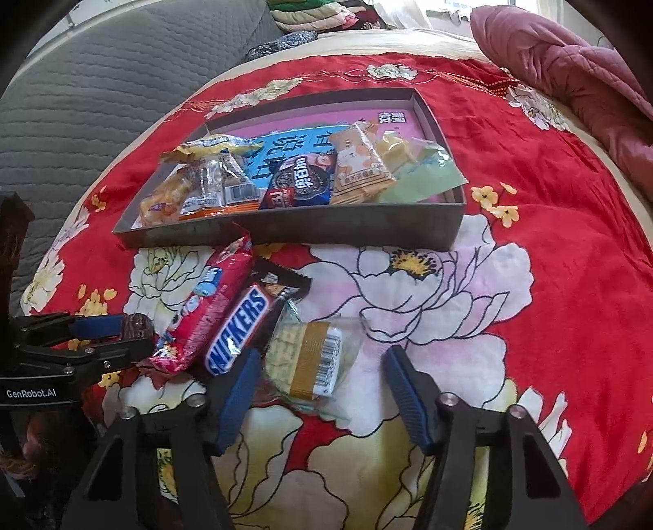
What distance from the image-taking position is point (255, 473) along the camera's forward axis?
0.091 m

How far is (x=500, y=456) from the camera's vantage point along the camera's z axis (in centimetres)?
5.1

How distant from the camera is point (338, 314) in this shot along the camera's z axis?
132 millimetres

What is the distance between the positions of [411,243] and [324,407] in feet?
0.332

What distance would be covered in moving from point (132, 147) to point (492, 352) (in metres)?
0.797

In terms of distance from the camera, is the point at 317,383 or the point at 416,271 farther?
the point at 416,271

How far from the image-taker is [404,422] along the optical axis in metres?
0.082

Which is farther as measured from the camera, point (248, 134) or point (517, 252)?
point (248, 134)

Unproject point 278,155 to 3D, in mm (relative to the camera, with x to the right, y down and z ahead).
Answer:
(-46, -129, 223)

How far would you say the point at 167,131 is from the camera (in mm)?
393

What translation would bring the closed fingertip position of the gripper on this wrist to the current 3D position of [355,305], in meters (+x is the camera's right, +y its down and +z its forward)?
(0.016, -0.026, 0.003)

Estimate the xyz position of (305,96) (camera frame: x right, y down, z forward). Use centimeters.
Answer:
(-2.3, -24.0, 25.0)

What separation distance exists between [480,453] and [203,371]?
0.466ft

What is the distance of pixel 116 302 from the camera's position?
17.5 cm

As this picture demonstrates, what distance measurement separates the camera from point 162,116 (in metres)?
0.577

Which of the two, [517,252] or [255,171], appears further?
[255,171]

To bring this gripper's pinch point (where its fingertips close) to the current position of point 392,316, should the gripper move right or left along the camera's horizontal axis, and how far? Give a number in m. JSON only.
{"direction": "right", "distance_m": 0.034}

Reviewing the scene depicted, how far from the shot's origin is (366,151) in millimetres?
126

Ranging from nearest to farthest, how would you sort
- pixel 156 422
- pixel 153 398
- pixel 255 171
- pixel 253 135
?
1. pixel 156 422
2. pixel 153 398
3. pixel 255 171
4. pixel 253 135

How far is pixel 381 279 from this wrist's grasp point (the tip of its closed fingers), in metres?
0.050

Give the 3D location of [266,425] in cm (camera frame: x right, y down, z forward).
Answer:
(-2.8, 6.7, 10.5)

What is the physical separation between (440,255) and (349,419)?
100 mm

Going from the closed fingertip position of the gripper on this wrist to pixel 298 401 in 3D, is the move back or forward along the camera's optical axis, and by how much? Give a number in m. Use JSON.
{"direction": "back", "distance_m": 0.024}

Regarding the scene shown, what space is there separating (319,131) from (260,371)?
24.6 centimetres

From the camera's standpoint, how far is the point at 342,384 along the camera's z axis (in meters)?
0.110

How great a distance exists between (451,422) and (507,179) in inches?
8.00

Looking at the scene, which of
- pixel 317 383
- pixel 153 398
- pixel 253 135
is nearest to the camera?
pixel 317 383
